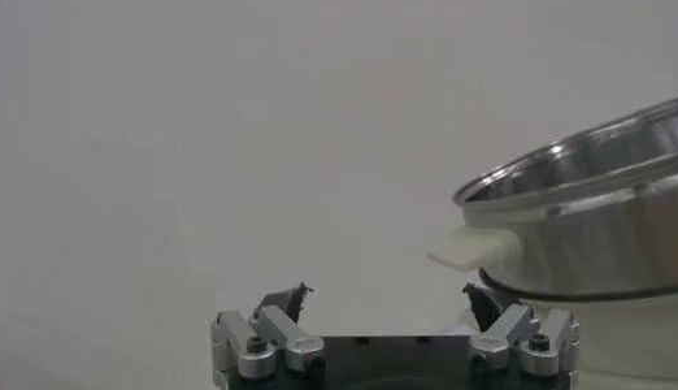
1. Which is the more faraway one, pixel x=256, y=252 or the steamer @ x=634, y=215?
Of pixel x=256, y=252 and the steamer @ x=634, y=215, the more distant from the viewpoint is pixel x=256, y=252.
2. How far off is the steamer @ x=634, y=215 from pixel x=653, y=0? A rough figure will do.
The distance of pixel x=653, y=0 from the steamer @ x=634, y=215 is about 575 mm.
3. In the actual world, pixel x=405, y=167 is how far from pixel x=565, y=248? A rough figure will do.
From pixel x=405, y=167 to pixel x=565, y=248 it is 353 mm.
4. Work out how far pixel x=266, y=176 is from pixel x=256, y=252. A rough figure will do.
Going straight from pixel x=266, y=176 to pixel x=256, y=252 covers 108 mm.
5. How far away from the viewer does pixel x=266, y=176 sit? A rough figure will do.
Pixel x=266, y=176 appears at a camera distance of 596 mm.
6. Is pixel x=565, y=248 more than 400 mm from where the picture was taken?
no
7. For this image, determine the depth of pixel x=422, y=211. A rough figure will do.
Looking through the camera, pixel x=422, y=211 is about 612 mm away.
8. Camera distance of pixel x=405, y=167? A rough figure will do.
The camera is separated from pixel x=405, y=167 by 605 mm.
